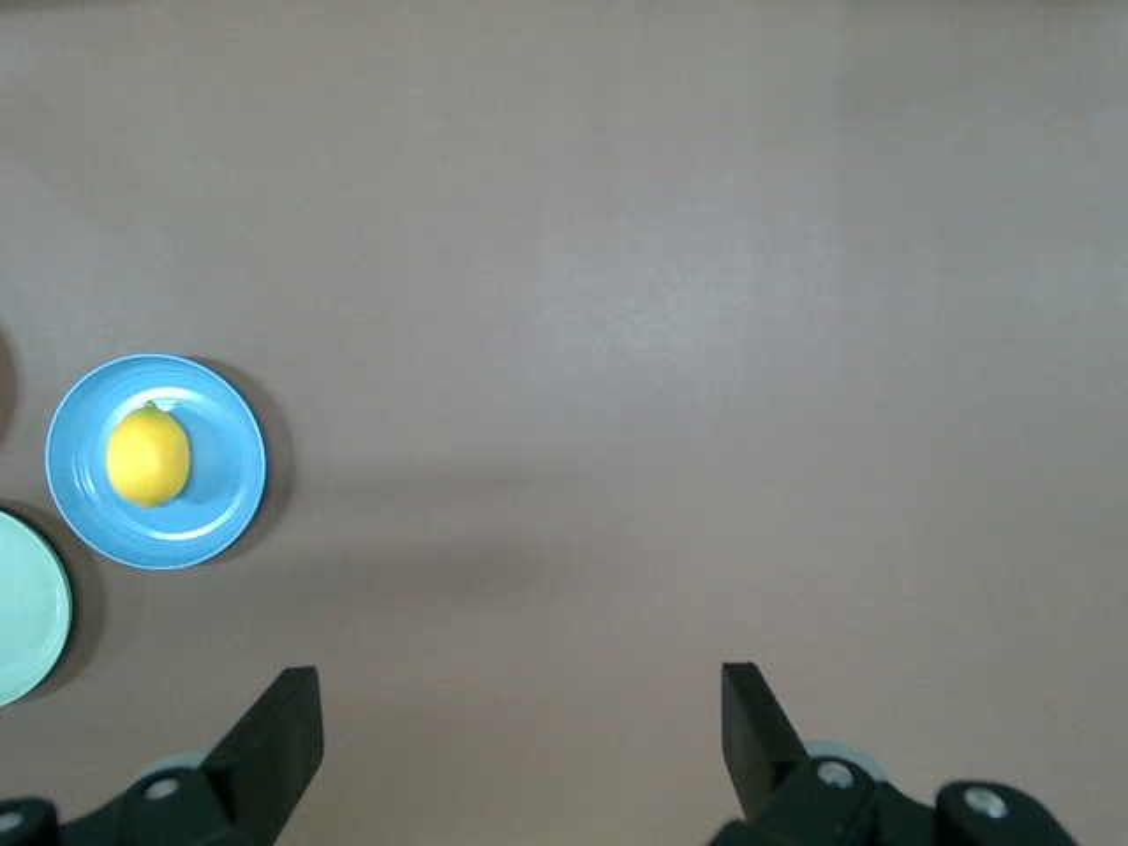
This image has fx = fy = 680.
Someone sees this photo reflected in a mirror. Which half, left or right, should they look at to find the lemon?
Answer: Right
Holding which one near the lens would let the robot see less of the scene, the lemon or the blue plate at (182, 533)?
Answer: The blue plate
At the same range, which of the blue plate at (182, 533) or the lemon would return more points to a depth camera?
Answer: The blue plate
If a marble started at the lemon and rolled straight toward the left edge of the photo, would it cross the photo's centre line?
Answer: No
